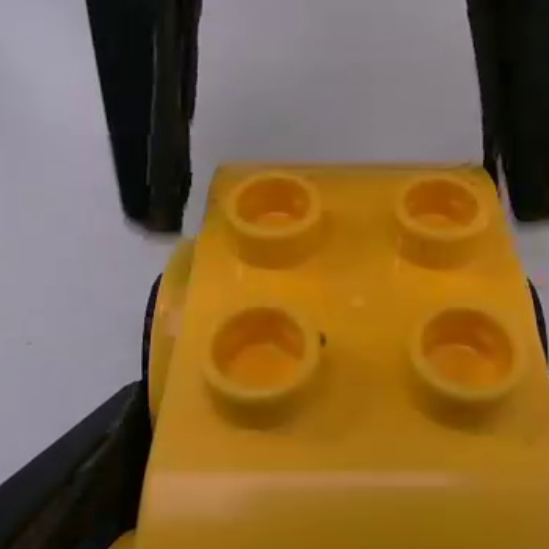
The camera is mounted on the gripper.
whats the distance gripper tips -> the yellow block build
4.8 centimeters

